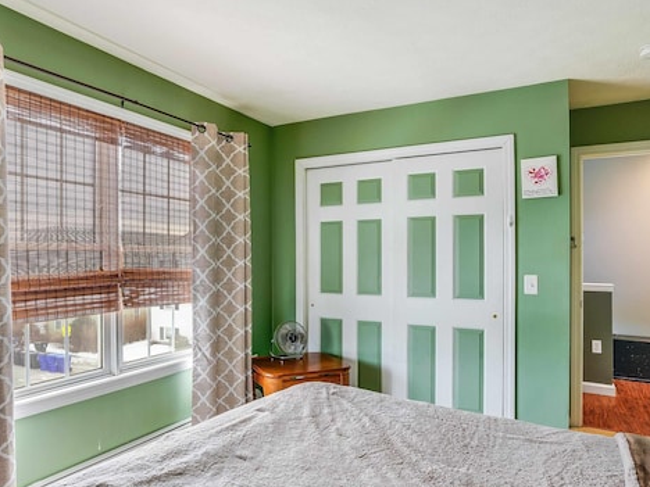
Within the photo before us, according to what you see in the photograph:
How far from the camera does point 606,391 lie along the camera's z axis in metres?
4.50

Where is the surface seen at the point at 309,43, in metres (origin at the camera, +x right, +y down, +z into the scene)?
(-0.09, -1.05, 2.50)

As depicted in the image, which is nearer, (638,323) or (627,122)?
(627,122)

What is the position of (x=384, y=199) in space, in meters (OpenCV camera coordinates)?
(0.44, -0.33, 3.61)

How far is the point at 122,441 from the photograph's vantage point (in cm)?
248

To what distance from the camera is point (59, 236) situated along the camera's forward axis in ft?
7.02

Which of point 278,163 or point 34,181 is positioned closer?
point 34,181

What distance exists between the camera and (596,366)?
4.57 metres

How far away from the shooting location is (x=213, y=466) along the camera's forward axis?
1284 mm

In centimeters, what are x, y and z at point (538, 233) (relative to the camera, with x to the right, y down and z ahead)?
(136, -6, 314)

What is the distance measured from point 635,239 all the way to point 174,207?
5.24 metres

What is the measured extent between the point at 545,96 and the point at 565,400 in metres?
1.93

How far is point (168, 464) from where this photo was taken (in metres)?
1.26

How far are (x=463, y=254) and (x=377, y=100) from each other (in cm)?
126

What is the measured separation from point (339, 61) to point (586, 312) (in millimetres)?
3462

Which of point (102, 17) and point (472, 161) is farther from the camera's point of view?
point (472, 161)

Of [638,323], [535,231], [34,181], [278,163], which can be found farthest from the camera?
[638,323]

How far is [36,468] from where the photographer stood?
2.01m

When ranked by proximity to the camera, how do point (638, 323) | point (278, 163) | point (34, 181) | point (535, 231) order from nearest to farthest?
point (34, 181) → point (535, 231) → point (278, 163) → point (638, 323)

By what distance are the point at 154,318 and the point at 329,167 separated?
71.8 inches

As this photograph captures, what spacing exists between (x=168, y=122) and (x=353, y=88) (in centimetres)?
123

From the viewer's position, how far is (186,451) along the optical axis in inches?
53.0

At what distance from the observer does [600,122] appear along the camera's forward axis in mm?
3638
